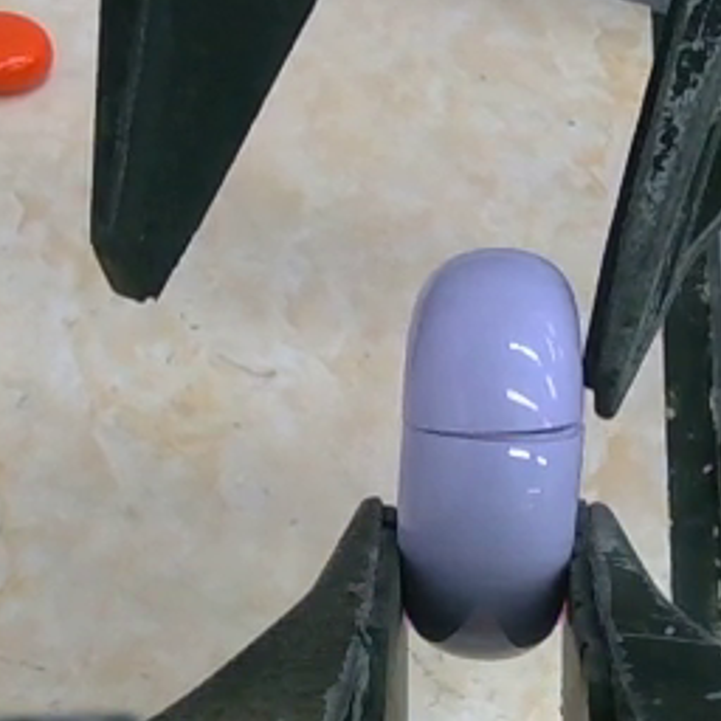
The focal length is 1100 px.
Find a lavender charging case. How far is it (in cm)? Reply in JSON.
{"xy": [494, 381], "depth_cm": 12.0}
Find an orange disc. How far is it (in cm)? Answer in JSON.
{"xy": [1, 52], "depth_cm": 52.9}
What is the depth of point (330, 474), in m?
0.449
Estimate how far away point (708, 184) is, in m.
0.152
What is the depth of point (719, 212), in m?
0.154
